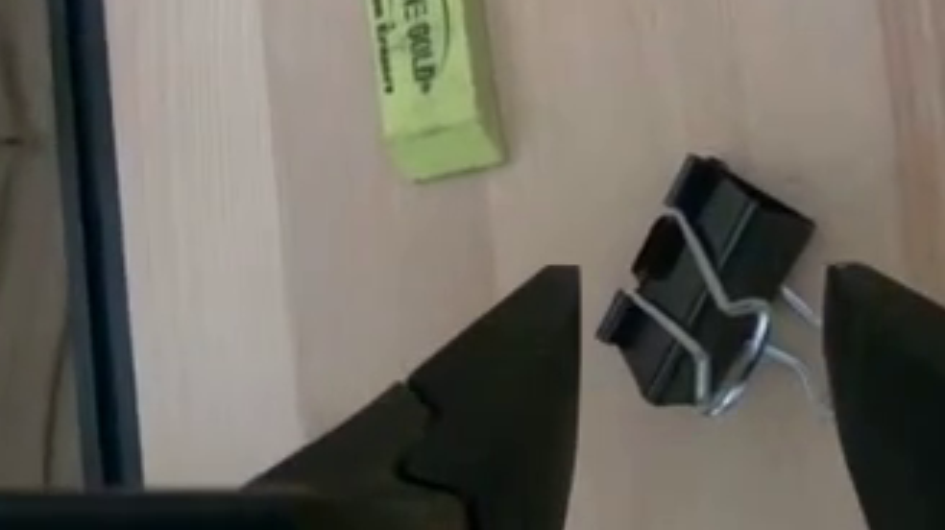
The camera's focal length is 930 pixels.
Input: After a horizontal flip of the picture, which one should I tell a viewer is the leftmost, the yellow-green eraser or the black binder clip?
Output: the black binder clip
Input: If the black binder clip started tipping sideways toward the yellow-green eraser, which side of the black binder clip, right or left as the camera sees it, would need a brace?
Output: left
